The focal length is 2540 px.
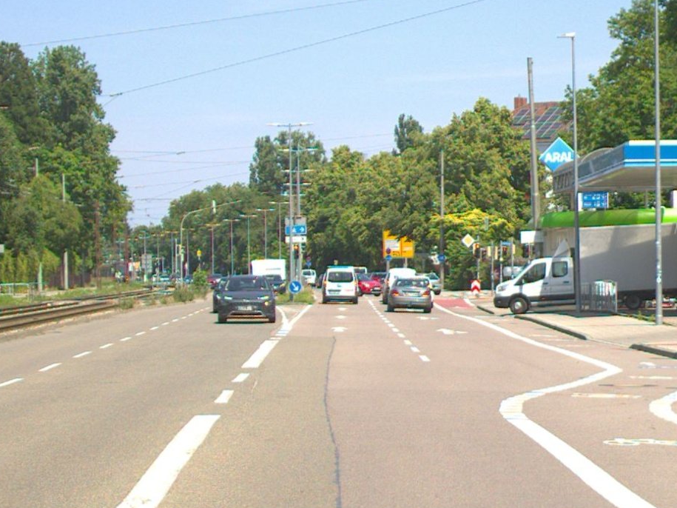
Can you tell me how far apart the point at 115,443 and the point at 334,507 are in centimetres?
607

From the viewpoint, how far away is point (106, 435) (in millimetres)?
22889

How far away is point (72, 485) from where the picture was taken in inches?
699

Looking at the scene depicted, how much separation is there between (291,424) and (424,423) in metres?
1.28

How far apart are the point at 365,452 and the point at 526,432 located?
291 cm

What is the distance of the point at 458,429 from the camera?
76.8ft

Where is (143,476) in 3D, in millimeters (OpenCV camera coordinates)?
(-1409, 1597, 18337)

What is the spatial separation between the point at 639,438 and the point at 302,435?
9.95 ft

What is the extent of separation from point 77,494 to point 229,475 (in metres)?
1.59

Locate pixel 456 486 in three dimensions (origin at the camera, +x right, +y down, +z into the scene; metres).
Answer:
(0.82, 1.61, 17.58)

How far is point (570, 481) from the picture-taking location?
18.1 m

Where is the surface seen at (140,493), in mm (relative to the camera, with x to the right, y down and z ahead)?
(-1322, 1595, 17031)

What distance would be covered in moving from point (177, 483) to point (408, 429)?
591 cm

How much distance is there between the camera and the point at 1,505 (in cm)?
1658

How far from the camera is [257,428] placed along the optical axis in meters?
23.5

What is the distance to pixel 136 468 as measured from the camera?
1907 centimetres

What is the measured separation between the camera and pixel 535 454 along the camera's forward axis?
2053 cm

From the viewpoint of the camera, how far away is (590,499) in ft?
55.2
